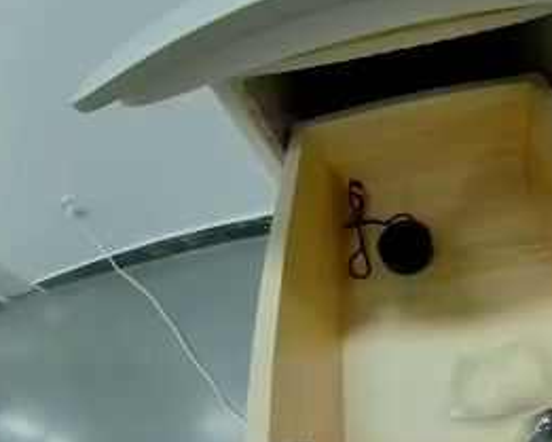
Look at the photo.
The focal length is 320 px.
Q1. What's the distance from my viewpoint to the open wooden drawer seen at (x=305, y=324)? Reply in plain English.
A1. From the lens, the open wooden drawer seen at (x=305, y=324) is about 20.6 cm away.

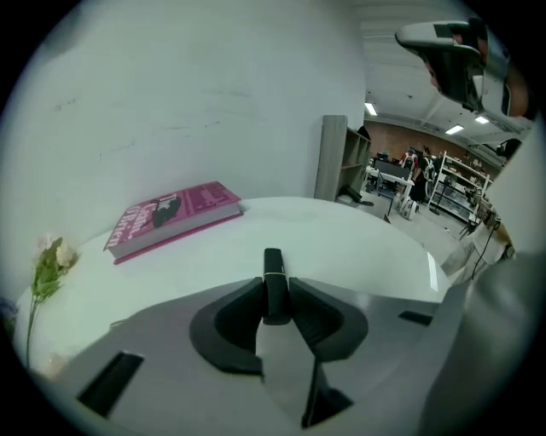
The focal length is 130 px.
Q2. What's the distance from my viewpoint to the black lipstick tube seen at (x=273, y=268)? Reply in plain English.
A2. From the lens, the black lipstick tube seen at (x=273, y=268) is about 12.4 cm away.

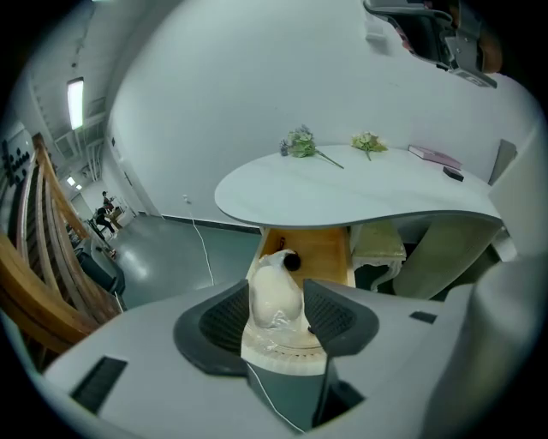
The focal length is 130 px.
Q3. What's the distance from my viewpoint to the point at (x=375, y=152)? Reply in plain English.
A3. From the lens, the point at (x=375, y=152) is about 39.9 cm away.

